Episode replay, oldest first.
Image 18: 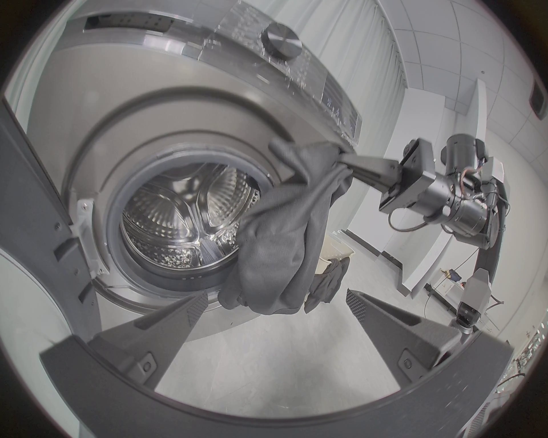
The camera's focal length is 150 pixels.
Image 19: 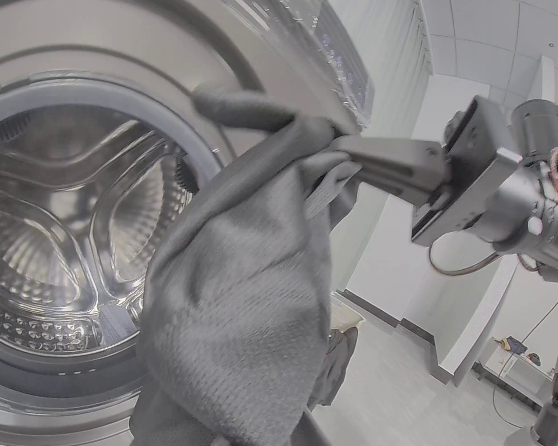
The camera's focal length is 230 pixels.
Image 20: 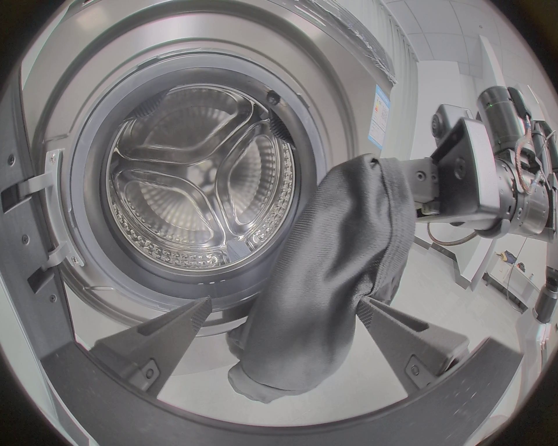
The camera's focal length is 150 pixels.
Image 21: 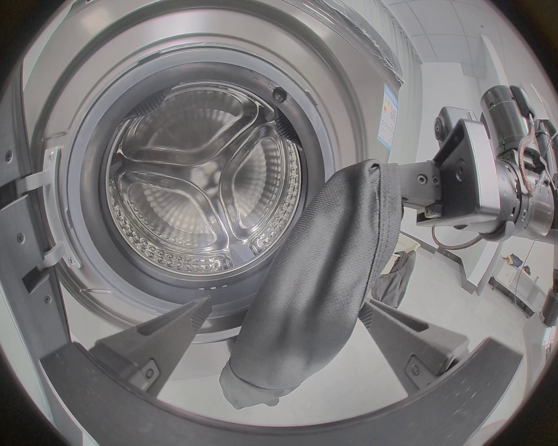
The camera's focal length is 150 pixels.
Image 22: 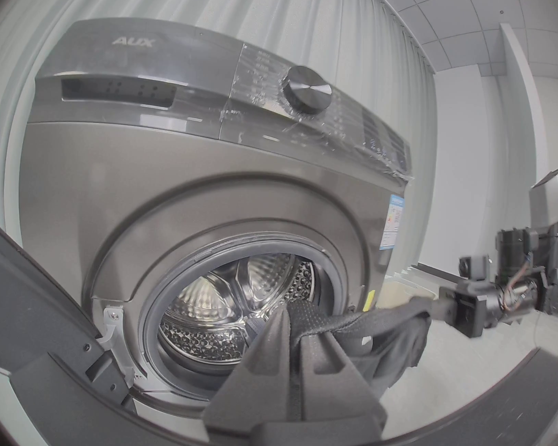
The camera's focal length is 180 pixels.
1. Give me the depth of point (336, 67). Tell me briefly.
Around 77.9 cm.
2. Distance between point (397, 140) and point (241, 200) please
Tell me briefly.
31.9 cm
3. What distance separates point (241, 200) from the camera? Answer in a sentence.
I'd say 18.7 cm.
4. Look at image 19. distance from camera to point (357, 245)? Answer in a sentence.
I'd say 218.2 cm.
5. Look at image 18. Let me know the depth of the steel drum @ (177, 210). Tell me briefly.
46.6 cm or so.
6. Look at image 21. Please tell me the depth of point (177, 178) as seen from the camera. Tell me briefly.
Close to 34.2 cm.
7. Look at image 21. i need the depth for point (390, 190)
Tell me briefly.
7.9 cm, roughly.
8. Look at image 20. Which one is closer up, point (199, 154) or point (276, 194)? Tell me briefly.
Closer: point (199, 154)
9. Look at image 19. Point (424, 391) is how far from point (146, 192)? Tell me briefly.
Straight line: 172.4 cm.
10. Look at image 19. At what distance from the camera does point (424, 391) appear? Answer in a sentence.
It's about 104.2 cm away.
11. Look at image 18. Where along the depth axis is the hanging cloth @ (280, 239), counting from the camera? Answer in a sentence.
It's 14.6 cm away.
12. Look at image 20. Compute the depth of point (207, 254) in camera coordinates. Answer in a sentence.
I'd say 46.2 cm.
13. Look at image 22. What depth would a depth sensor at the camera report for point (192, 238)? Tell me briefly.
17.3 cm.
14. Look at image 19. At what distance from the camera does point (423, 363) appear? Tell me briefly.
Looks like 145.4 cm.
